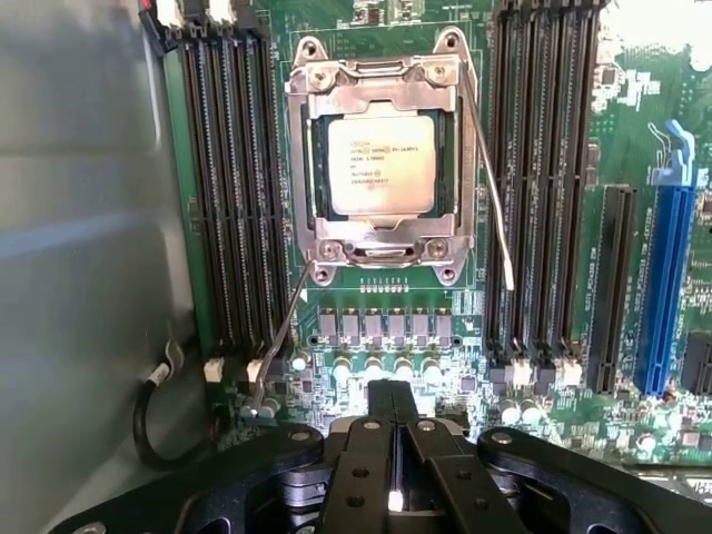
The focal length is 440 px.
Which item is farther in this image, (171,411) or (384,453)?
(171,411)

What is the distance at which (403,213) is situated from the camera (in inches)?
7.19

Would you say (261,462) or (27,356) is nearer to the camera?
(261,462)

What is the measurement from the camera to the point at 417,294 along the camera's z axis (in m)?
0.199

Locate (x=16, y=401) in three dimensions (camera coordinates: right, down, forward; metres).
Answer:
(-0.094, 0.036, 0.120)

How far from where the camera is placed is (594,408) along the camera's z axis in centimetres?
20.4

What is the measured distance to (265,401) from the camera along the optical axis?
220 mm

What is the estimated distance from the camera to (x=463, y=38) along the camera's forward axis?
16.9cm

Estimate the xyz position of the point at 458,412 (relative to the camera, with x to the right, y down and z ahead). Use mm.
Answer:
(50, 68, 211)

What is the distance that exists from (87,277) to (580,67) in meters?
0.194

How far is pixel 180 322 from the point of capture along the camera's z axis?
0.208 metres

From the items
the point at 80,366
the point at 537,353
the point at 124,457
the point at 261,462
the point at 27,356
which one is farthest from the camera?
the point at 537,353

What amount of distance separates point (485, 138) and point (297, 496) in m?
0.148

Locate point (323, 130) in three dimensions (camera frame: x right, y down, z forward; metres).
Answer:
(-0.013, -0.059, 0.181)

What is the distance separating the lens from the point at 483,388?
0.207 metres

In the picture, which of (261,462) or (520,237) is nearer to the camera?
(261,462)

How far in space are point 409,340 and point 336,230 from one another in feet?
0.203

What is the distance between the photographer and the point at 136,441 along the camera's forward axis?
0.557ft

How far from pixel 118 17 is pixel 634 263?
228 millimetres

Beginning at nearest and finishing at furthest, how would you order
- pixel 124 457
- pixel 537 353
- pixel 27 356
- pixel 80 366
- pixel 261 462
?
1. pixel 261 462
2. pixel 27 356
3. pixel 80 366
4. pixel 124 457
5. pixel 537 353

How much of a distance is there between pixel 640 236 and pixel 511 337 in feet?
0.224

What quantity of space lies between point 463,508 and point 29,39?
0.522ft

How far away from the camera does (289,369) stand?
0.213 metres
